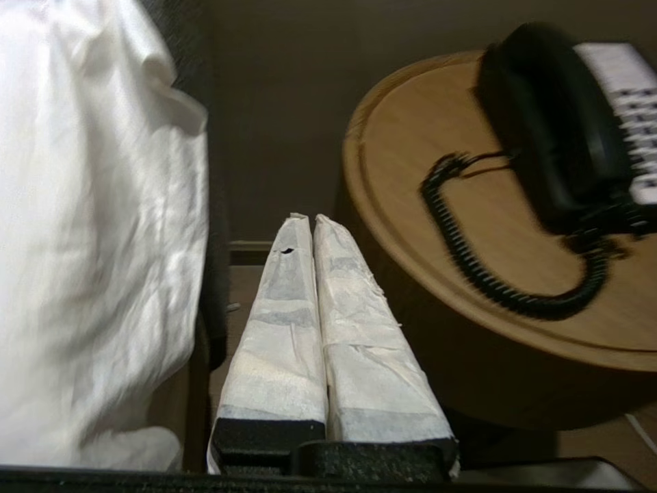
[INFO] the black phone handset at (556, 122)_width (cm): 15.5
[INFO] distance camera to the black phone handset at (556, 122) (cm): 37.7
